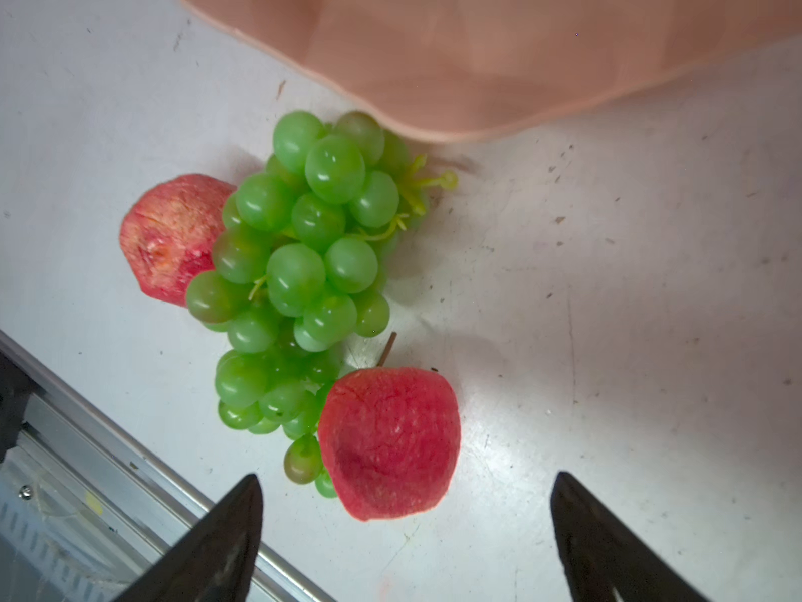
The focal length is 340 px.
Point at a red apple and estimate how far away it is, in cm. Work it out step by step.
Pixel: (171, 227)
Edge pixels: (153, 297), (187, 174)
Size in pixels = √((187 - 153)² + (297 - 174)²) = 128 px
Real size ≈ 5.3 cm
Distance = focal length · real size / size in pixels = 340 · 5.3 / 128 = 14.1 cm
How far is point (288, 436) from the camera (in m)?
0.166
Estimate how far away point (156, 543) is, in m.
0.217
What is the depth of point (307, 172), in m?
0.105
